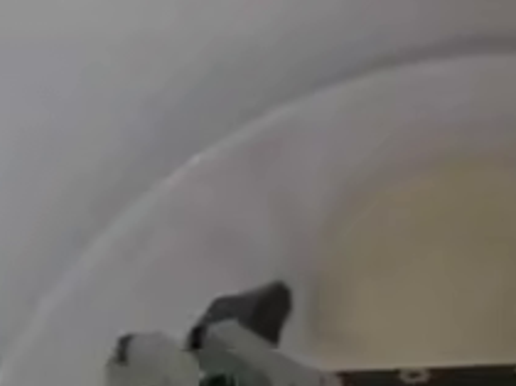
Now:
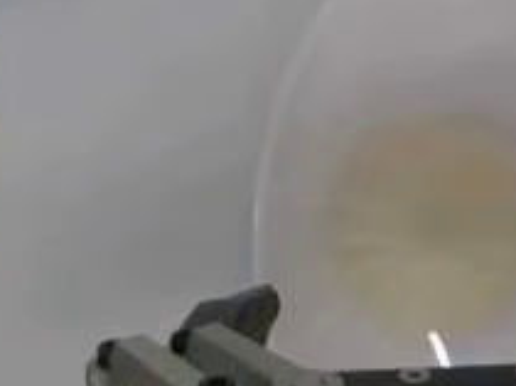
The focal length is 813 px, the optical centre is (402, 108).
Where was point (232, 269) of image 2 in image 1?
out of view
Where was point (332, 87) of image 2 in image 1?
out of view
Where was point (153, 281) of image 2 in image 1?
out of view
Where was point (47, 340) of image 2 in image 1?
out of view
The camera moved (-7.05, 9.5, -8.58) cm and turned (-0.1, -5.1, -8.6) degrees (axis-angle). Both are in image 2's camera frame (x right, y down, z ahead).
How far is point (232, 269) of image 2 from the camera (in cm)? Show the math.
Match in image 1: out of view, so can't triangulate
Depth ≈ 31.8 cm
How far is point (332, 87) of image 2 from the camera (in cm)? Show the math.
Match in image 1: out of view, so can't triangulate
Depth ≈ 30.7 cm
